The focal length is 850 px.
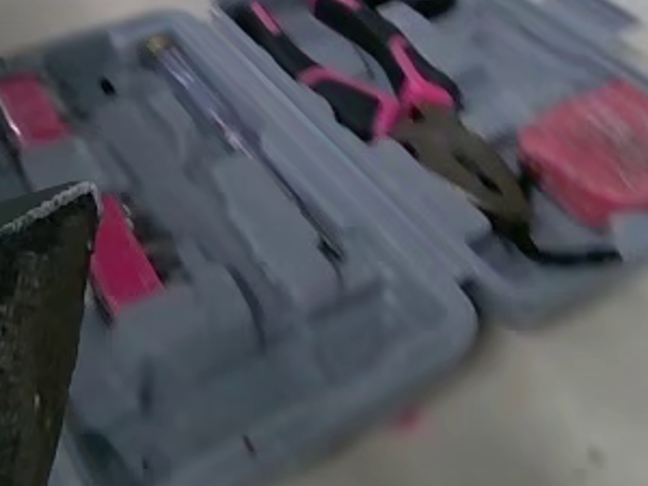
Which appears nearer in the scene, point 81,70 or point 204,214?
point 204,214

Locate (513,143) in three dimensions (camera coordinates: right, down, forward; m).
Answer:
(0.065, -0.035, 0.293)

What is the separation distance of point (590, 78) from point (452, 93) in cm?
5.7

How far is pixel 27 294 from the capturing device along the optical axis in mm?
80

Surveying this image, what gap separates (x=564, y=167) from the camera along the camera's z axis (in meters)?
0.278

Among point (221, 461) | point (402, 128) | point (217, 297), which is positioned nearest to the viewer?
point (221, 461)

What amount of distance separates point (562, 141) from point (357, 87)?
0.074 meters

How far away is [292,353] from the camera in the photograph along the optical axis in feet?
0.787

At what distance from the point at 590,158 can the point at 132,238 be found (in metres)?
0.150

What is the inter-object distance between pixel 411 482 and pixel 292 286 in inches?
2.50

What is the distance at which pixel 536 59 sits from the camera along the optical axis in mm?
328

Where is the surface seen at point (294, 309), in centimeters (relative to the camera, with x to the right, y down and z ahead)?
(-0.9, 1.9, 24.7)

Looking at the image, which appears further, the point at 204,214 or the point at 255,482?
the point at 204,214

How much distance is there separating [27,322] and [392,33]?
0.886ft

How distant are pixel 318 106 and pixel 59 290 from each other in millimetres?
216

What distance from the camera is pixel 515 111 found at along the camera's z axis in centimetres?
30.4

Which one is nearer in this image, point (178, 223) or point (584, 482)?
point (584, 482)

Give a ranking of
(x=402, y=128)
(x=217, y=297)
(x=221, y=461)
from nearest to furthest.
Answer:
(x=221, y=461), (x=217, y=297), (x=402, y=128)

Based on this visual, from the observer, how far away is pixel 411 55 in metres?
0.322

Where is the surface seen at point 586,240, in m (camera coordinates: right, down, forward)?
(0.080, -0.001, 0.263)

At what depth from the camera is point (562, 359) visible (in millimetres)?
247

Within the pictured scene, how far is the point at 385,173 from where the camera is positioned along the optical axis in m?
0.276

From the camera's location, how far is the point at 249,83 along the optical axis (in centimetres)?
30.6
